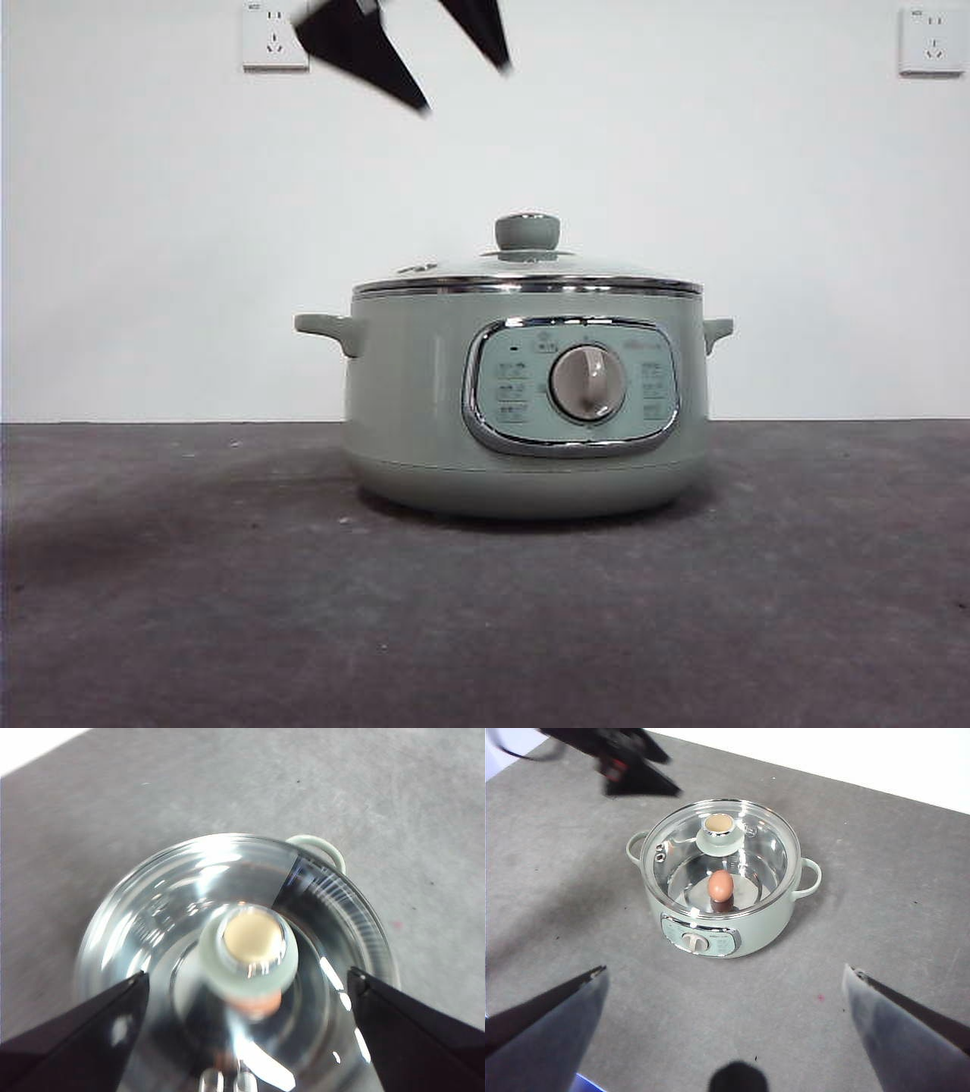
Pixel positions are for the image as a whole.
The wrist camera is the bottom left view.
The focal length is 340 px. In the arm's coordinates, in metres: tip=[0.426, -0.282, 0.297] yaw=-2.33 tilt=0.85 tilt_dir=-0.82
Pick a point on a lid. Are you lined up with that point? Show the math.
Lid: at (152, 925)
Going straight down, the gripper lands at: (232, 1050)
Gap right in the picture ≈ -0.075 m
Gap up in the picture ≈ 0.096 m
Picture right, in the arm's axes = (cos(yaw), sin(yaw)) = (cos(-2.33), sin(-2.33)) = (-0.688, -0.725)
Picture up, in the arm's axes = (-sin(yaw), cos(yaw)) = (0.725, -0.688)
Move = gap right * picture right + gap up * picture up = -0.075 * (-0.688, -0.725) + 0.096 * (0.725, -0.688) = (0.121, -0.012) m
New position = tip + move = (0.426, -0.282) + (0.121, -0.012) = (0.547, -0.294) m
Length of the move = sqrt(0.121^2 + (-0.012)^2) = 0.122 m
Lined up (within 0.02 m)? 0.122 >= 0.02, so no
